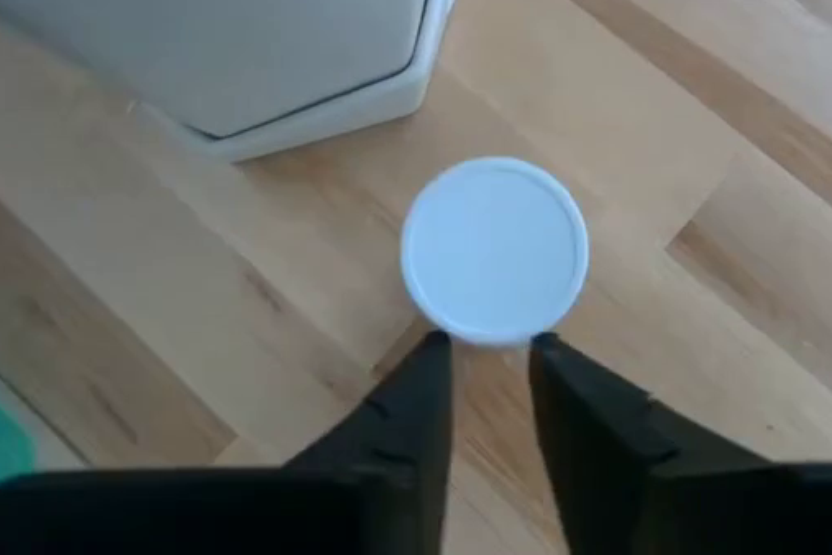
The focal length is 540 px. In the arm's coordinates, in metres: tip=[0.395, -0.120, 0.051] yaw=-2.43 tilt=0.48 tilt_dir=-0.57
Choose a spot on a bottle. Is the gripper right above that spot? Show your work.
Bottle: at (498, 247)
Spot straight below the gripper: (500, 351)
Offset right in the picture ≈ 0.001 m
Offset up in the picture ≈ 0.019 m
Picture right, in the arm's axes = (cos(yaw), sin(yaw)) = (cos(-2.43), sin(-2.43)) = (-0.757, -0.653)
Picture up, in the arm's axes = (-sin(yaw), cos(yaw)) = (0.653, -0.757)
Move = offset right × picture right + offset up × picture up = 0.001 × (-0.757, -0.653) + 0.019 × (0.653, -0.757) = (0.012, -0.015) m
Target = tip + move = (0.395, -0.120) + (0.012, -0.015) = (0.407, -0.135) m
Distance to move = √(0.012² + (-0.015)²) = 0.019 m
Lined up (within 0.02 m)? 0.019 < 0.02, so yes
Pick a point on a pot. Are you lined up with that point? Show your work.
Pot: at (242, 46)
Spot straight below the gripper: (500, 351)
Offset right in the picture ≈ -0.049 m
Offset up in the picture ≈ 0.059 m
Picture right, in the arm's axes = (cos(yaw), sin(yaw)) = (cos(-2.43), sin(-2.43)) = (-0.757, -0.653)
Picture up, in the arm's axes = (-sin(yaw), cos(yaw)) = (0.653, -0.757)
Move = offset right × picture right + offset up × picture up = -0.049 × (-0.757, -0.653) + 0.059 × (0.653, -0.757) = (0.076, -0.013) m
Target = tip + move = (0.395, -0.120) + (0.076, -0.013) = (0.471, -0.133) m
Distance to move = √(0.076² + (-0.013)²) = 0.077 m
Lined up (within 0.02 m)? 0.077 ≥ 0.02, so no
